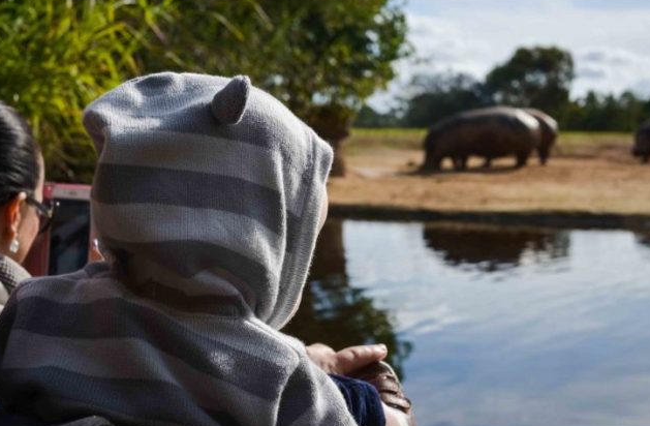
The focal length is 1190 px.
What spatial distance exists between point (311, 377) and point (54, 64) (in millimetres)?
2819

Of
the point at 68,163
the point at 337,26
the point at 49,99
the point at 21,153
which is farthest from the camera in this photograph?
the point at 337,26

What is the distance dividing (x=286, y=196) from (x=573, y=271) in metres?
5.79

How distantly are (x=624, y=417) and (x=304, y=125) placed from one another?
2575 mm

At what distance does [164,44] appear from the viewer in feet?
18.4

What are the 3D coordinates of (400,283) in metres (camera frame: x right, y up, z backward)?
(0.40, -0.37, -6.26)

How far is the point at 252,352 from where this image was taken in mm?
1155

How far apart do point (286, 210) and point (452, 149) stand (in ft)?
55.2

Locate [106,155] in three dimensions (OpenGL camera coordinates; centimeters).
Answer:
(-21, 5, -114)

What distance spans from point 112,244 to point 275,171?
174mm

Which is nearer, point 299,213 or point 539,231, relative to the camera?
point 299,213

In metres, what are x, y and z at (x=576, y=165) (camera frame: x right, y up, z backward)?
(3.94, 0.74, -18.62)

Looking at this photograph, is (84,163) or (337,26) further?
(337,26)

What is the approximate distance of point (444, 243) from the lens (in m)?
8.41

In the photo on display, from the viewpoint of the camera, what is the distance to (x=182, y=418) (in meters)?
1.14

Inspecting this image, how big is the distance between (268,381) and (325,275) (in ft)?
17.4

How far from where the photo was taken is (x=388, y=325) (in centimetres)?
493

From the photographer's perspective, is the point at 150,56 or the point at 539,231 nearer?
the point at 150,56

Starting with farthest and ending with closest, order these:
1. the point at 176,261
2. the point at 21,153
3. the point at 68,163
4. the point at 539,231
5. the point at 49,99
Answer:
the point at 539,231
the point at 68,163
the point at 49,99
the point at 21,153
the point at 176,261

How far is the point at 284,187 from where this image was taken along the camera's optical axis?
119 cm

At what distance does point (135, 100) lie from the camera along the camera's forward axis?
118cm

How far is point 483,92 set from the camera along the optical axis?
151 ft

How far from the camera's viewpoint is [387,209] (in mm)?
10502
